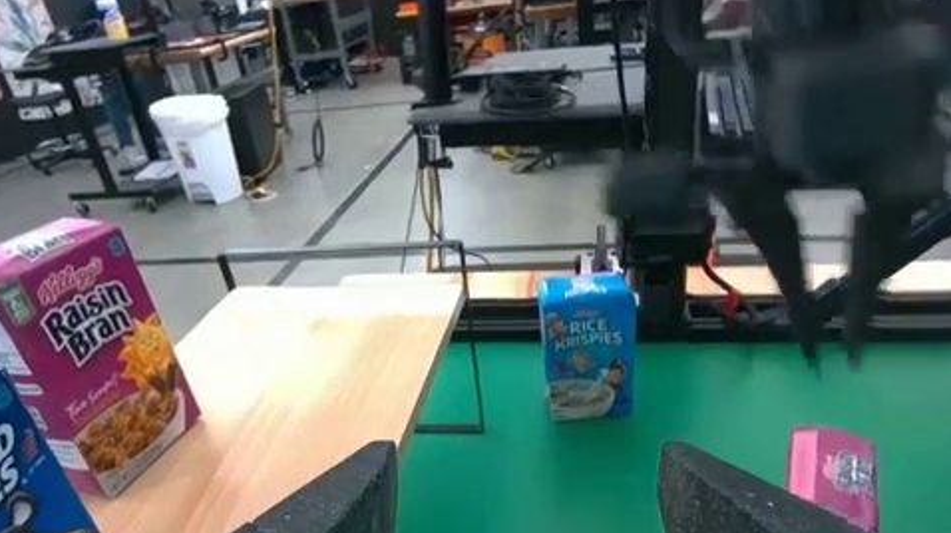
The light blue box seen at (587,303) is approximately 2.9 inches in width.
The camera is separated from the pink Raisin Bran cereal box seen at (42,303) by 11.2 inches.
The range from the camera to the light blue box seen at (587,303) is 20.1 inches.
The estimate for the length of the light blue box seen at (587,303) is 4.9 inches.
